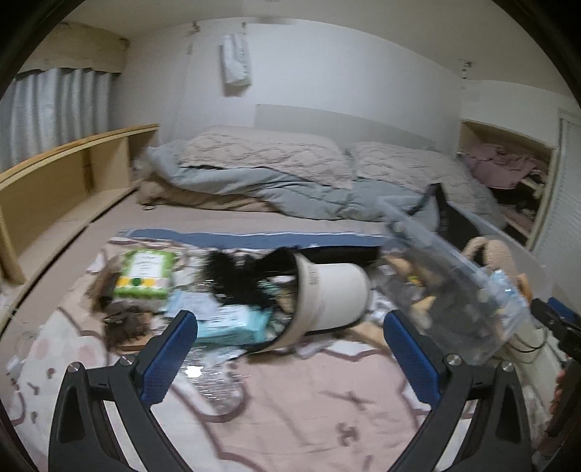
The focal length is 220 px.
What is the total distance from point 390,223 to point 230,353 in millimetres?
387

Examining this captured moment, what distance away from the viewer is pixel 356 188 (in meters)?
0.80

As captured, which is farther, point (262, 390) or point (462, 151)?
point (462, 151)

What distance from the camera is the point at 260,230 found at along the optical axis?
673 millimetres

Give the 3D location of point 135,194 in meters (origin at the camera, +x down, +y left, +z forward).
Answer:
(-0.251, 0.687, 0.817)

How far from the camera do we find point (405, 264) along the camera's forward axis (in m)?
0.42

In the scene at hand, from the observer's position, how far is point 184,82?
855 millimetres

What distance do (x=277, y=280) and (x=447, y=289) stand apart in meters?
0.30

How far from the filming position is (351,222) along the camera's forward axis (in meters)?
0.79

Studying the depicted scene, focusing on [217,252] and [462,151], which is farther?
[462,151]

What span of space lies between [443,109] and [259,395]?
1746 millimetres

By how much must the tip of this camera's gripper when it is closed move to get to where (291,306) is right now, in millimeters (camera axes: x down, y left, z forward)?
(64, -7, 251)

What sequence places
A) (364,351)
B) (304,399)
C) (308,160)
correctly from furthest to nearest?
1. (308,160)
2. (364,351)
3. (304,399)

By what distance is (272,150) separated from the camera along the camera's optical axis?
790mm

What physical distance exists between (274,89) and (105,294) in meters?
1.16

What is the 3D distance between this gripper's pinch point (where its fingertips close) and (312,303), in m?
0.19

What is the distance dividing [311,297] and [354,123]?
1.14 meters

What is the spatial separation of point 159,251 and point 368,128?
1212 mm

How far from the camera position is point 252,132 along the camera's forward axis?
0.87m

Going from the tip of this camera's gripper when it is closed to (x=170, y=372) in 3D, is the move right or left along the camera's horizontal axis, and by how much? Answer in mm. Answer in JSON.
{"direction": "left", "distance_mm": 50}

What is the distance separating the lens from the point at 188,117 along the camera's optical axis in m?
0.98

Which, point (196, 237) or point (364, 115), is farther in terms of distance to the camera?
point (364, 115)

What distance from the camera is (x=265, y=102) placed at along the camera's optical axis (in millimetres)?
989

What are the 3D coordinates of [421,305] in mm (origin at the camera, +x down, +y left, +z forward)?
(103, -246, 349)

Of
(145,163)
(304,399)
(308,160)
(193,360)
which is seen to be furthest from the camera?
(145,163)

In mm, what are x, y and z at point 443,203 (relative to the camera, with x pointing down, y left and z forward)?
(-112, -379, 442)

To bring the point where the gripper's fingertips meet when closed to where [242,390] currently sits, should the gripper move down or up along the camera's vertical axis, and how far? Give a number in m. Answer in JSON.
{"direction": "down", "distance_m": 0.157}
